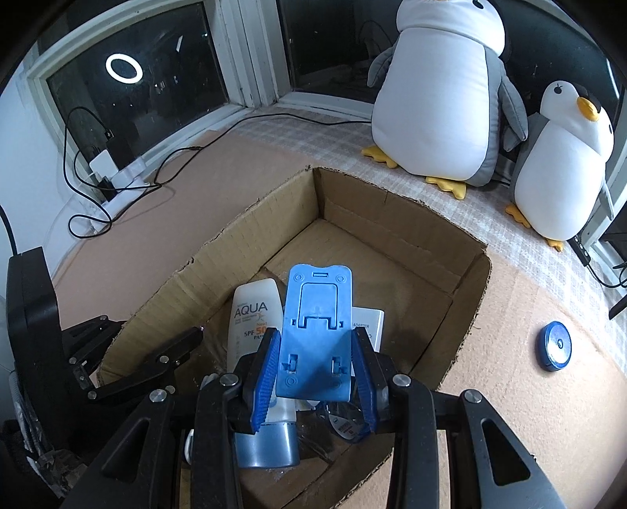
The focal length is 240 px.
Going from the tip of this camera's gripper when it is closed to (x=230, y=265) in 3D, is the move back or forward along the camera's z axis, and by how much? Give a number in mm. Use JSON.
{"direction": "forward", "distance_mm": 60}

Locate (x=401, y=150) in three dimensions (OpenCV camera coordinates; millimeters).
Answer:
(106, -149, 255)

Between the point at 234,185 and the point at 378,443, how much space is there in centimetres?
32.1

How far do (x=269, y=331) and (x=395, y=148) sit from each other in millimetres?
264

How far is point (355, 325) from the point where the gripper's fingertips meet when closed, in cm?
3.5

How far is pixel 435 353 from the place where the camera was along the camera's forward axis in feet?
0.444

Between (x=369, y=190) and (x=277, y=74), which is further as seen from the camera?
(x=277, y=74)

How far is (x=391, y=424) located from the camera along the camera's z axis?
6.4 centimetres

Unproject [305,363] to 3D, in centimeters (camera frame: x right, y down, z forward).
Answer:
(-0.5, 4.5, 11.5)

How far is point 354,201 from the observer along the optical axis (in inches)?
7.92

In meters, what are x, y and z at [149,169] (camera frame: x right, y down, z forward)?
(-0.327, -0.205, 0.366)

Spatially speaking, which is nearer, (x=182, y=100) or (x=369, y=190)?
(x=369, y=190)

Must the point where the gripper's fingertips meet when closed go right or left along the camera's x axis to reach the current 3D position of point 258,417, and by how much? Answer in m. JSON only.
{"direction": "left", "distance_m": 0.020}

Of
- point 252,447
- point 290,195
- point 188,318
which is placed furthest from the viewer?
point 290,195

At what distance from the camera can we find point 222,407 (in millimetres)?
63

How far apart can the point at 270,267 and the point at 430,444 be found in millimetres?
188

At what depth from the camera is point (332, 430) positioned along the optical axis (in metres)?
0.130

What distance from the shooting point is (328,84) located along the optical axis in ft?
1.296

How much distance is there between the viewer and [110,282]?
24.0cm

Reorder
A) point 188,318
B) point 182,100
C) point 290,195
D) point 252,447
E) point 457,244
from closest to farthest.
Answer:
point 252,447 → point 457,244 → point 188,318 → point 290,195 → point 182,100

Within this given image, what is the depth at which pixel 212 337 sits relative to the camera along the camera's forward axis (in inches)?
7.37

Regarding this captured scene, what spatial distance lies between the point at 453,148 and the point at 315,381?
264mm

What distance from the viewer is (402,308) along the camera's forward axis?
0.593 ft

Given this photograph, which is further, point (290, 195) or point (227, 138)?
point (227, 138)

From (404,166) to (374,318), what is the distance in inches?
8.50

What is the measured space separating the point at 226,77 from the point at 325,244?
0.510 meters

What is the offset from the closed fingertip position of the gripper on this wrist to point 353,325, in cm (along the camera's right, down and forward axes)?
(2.4, -0.2, 2.4)
